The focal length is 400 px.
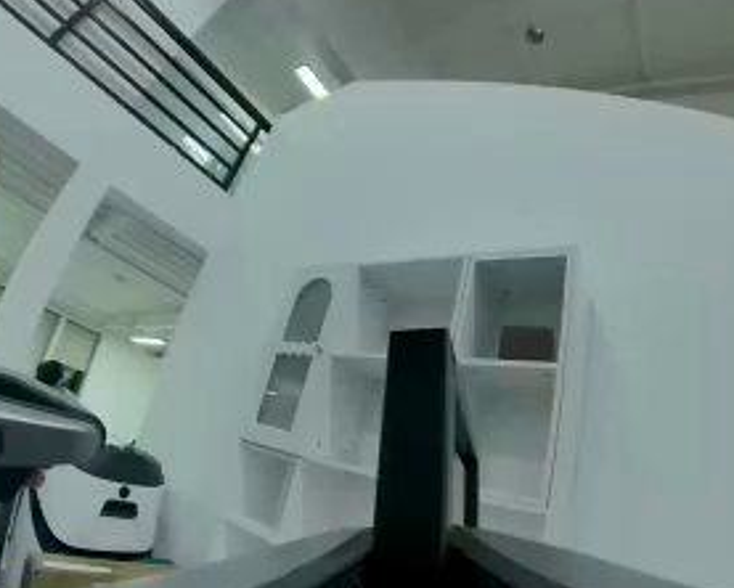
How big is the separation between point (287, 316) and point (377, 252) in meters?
0.50

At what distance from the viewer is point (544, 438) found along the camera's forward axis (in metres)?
0.97

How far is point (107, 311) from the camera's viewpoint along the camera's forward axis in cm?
494.5

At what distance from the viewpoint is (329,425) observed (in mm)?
1197

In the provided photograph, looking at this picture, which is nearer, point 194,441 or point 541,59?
point 194,441

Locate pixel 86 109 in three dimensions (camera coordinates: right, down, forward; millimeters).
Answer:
(-1589, -1049, 2004)

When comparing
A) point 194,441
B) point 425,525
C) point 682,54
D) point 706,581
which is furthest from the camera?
point 682,54

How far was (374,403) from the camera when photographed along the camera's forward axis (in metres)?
1.34

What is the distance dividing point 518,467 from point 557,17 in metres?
4.24

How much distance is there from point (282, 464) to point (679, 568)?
119.9cm

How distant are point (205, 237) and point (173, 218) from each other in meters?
0.24

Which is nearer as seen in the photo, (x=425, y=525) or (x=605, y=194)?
(x=425, y=525)

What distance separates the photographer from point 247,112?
3.01 meters

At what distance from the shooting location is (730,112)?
3.02 m

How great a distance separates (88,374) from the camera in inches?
214.84

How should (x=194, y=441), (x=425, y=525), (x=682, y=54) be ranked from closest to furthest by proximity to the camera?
(x=425, y=525) < (x=194, y=441) < (x=682, y=54)

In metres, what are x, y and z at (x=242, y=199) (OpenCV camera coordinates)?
(-0.838, -0.634, 2.686)

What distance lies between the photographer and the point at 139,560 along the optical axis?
1.38 m

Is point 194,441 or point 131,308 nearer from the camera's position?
point 194,441

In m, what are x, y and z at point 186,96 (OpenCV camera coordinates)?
(-1.348, -1.464, 2.803)

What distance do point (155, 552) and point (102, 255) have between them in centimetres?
273.6

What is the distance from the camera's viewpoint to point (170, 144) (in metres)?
2.59

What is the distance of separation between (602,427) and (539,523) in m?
0.31
